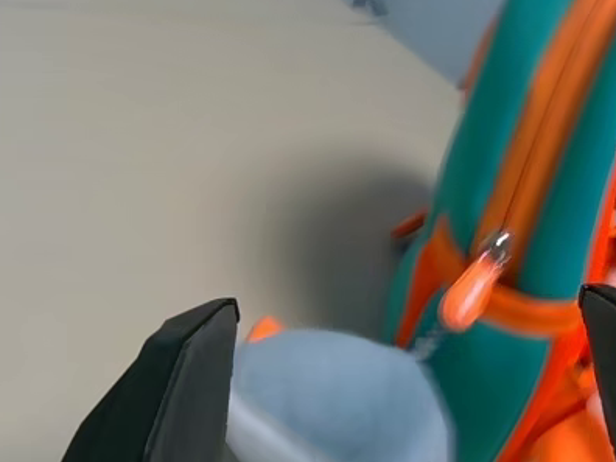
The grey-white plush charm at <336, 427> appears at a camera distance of 206 mm.
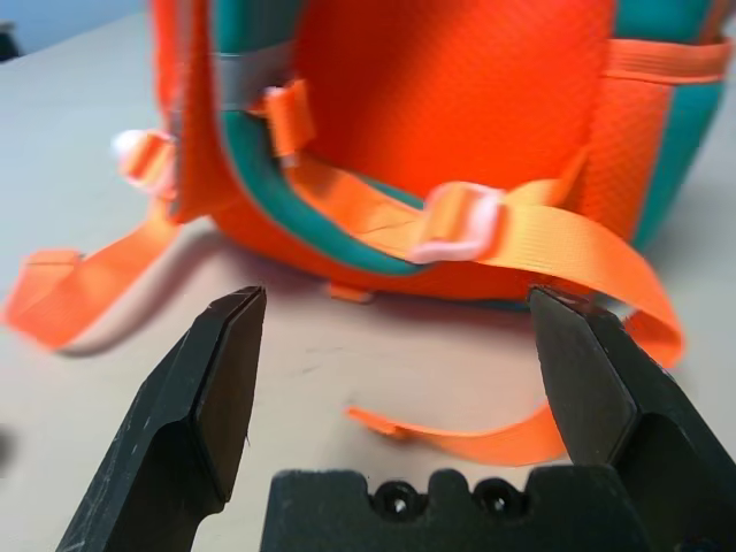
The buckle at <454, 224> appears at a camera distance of 159 mm.
